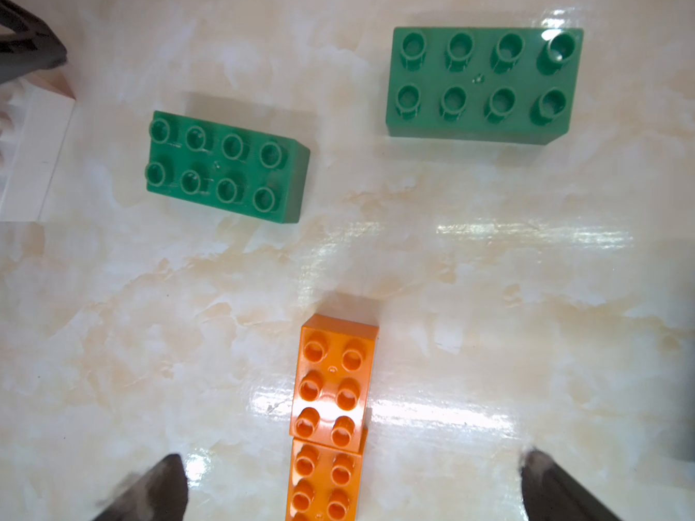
Q1. How far apart are the jaw tips and the green brick seen at 477,83? In cm, please.
A1. around 12.8 cm

Q2. The orange lego brick seen at 325,471, left or right of the fingertips, and how much? In cm, please.
A2. left 1.1 cm

Q3. what's the forward distance to the orange lego brick seen at 325,471 from the fingertips along the tool axis
In cm, please.
A3. around 3.9 cm

